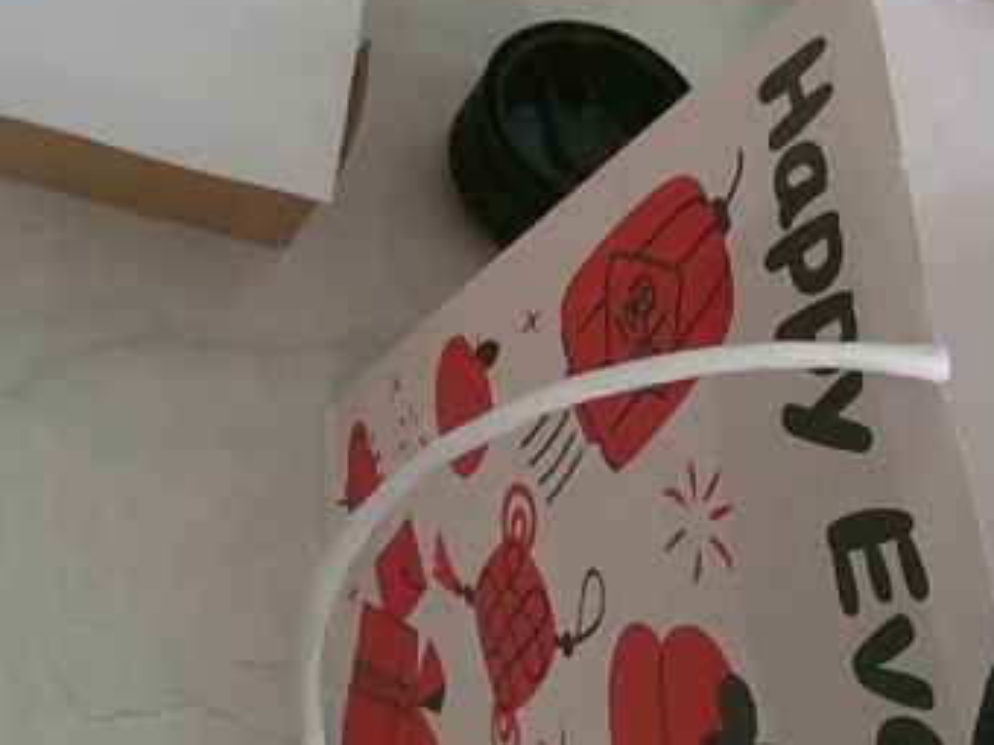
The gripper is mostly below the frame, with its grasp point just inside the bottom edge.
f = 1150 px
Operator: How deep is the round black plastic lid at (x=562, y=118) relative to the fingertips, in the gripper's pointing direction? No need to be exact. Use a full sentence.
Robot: To be level with the round black plastic lid at (x=562, y=118), the gripper must still advance 36 centimeters.
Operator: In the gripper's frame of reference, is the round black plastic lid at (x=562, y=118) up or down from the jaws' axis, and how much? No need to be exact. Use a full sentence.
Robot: The TCP, moving up or down in the gripper frame to center on the round black plastic lid at (x=562, y=118), needs to go 6 centimeters down.
